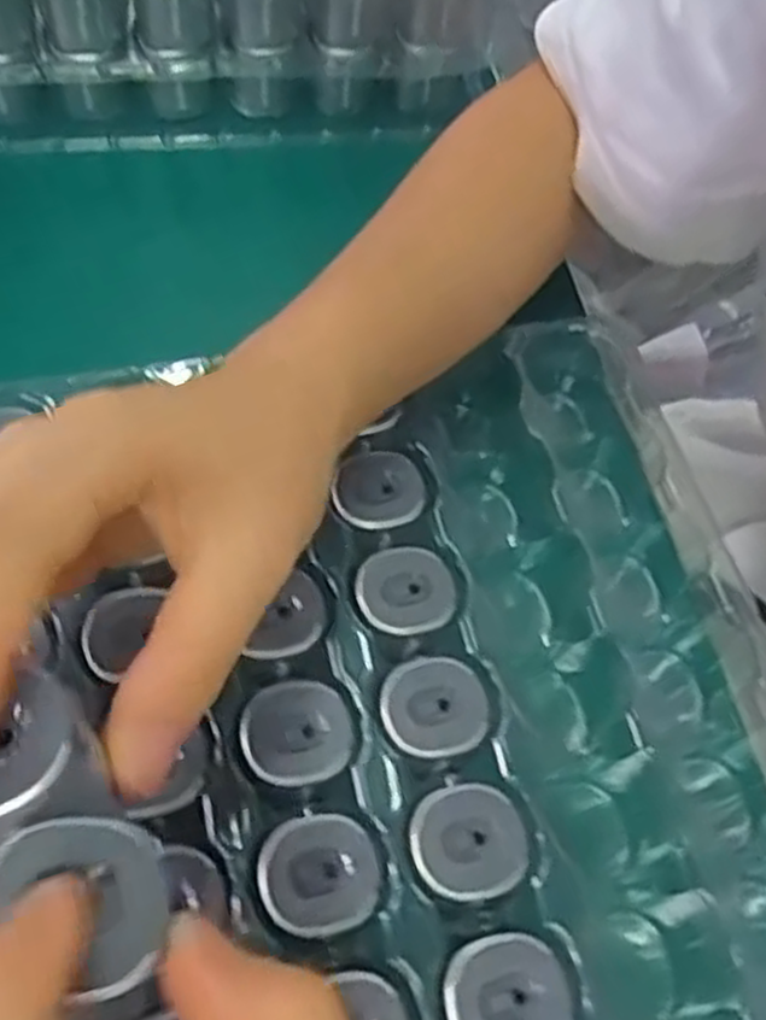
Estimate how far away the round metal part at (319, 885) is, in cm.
23.3
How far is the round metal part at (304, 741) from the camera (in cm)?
25.2
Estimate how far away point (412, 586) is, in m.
0.278
